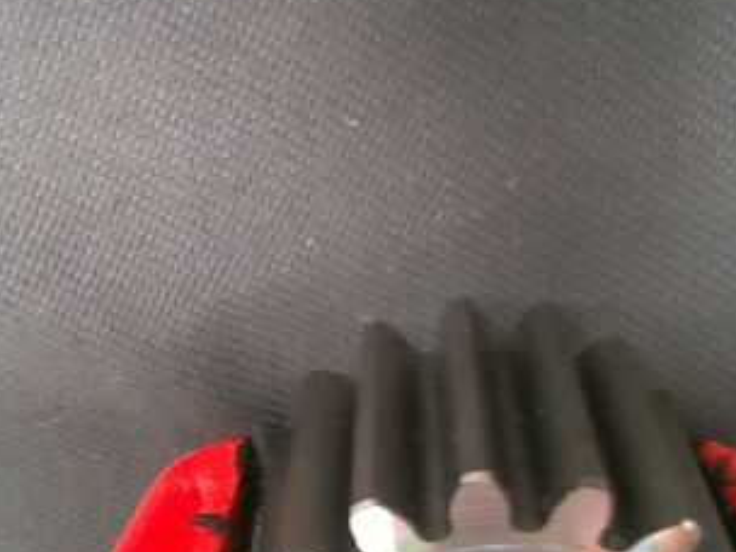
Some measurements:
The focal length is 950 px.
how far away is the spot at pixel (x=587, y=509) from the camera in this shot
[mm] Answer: around 70 mm
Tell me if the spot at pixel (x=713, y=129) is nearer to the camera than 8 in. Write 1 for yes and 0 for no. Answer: 1
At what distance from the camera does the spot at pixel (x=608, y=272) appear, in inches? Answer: around 3.5 in
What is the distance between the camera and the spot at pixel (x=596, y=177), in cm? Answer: around 8.3 cm
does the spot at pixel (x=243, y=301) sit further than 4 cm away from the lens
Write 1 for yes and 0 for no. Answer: 1
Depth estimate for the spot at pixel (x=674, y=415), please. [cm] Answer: around 8.6 cm
